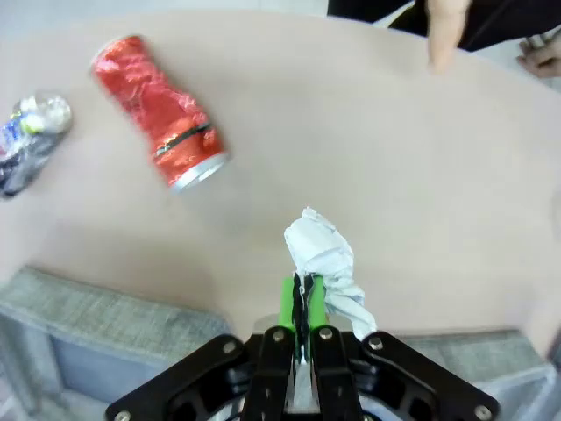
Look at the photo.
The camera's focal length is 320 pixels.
[INFO] depth reading for the crumpled paper ball located at <324, 259>: 144 mm
[INFO] true distance the crumpled paper ball located at <324, 259> to pixel <146, 315>: 201 mm
[INFO] pixel <216, 106> camera depth: 243 mm
[INFO] line length pixel <195, 223> to pixel <163, 403>: 201 mm
[INFO] shallower of pixel <216, 81> and pixel <163, 403>: pixel <163, 403>
